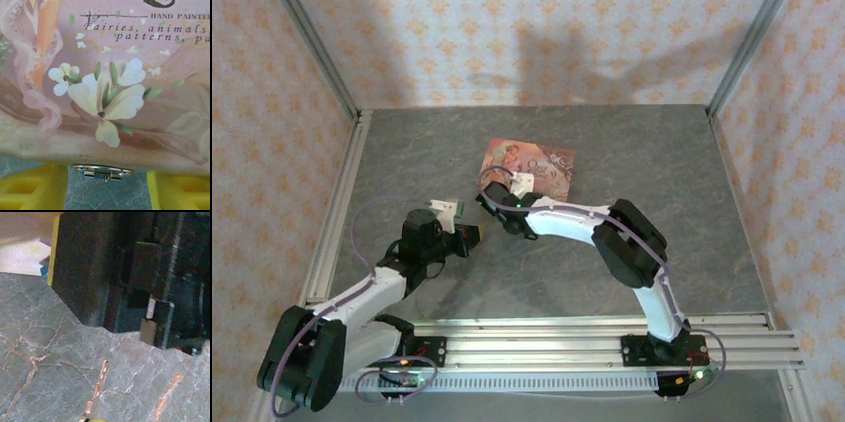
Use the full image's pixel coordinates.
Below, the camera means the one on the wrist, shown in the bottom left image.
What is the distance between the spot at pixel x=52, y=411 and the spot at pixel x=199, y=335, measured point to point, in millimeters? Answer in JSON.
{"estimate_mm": 106}
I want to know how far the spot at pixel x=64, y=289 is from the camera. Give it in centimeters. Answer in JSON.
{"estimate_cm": 15.2}
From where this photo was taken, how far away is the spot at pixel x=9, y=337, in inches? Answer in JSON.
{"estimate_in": 7.8}
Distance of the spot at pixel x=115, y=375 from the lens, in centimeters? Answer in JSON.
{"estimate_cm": 23.7}
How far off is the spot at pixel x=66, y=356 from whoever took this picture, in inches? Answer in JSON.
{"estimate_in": 8.6}
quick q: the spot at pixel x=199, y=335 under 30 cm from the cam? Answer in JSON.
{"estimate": true}
